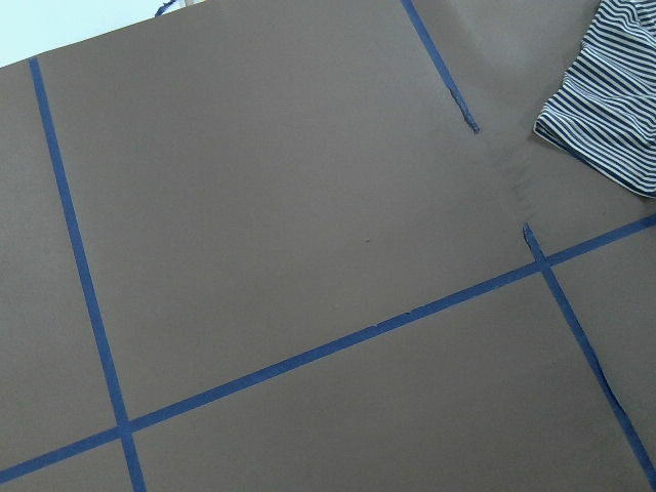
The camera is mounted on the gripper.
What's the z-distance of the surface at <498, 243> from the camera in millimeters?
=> 452 millimeters
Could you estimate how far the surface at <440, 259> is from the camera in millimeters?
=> 449 millimeters
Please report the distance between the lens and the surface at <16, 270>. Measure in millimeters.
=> 451 millimeters
